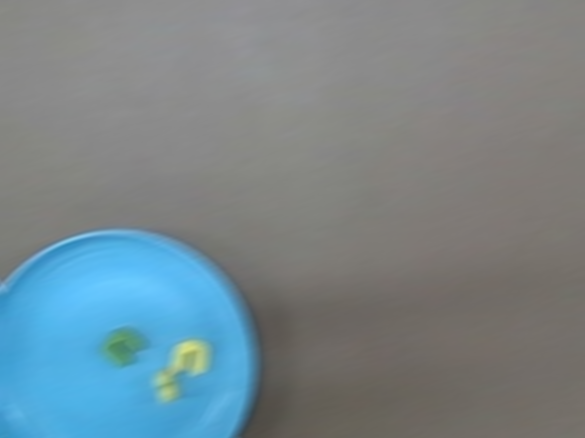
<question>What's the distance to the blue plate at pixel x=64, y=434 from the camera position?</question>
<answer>~0.612 metres</answer>
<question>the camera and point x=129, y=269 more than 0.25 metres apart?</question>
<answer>Yes</answer>
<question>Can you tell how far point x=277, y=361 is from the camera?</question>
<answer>~0.623 metres</answer>
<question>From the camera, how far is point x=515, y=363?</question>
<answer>~0.630 metres</answer>
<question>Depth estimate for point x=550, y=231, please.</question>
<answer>~0.622 metres</answer>
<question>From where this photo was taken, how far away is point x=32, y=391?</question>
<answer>~0.608 metres</answer>
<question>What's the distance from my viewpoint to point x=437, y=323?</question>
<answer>~0.625 metres</answer>
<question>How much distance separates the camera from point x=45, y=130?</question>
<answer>~0.600 metres</answer>
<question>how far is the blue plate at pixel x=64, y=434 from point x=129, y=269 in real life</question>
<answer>~0.132 metres</answer>
